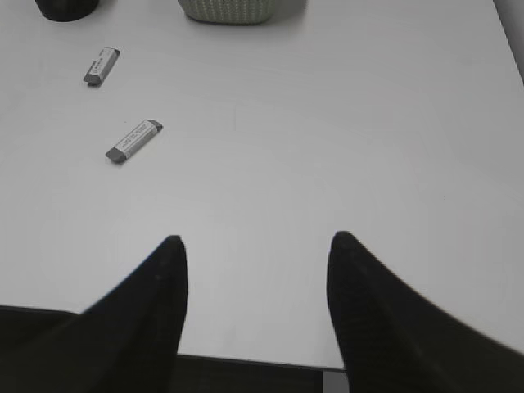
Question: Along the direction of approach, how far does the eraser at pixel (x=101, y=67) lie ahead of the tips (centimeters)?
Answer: 37.9 cm.

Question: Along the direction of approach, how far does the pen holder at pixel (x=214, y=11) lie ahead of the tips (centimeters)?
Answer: 44.0 cm.

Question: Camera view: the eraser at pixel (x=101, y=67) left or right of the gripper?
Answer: Left!

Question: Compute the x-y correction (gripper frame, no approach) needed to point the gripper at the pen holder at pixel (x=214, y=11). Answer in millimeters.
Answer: Go 48 mm left and 58 mm up.

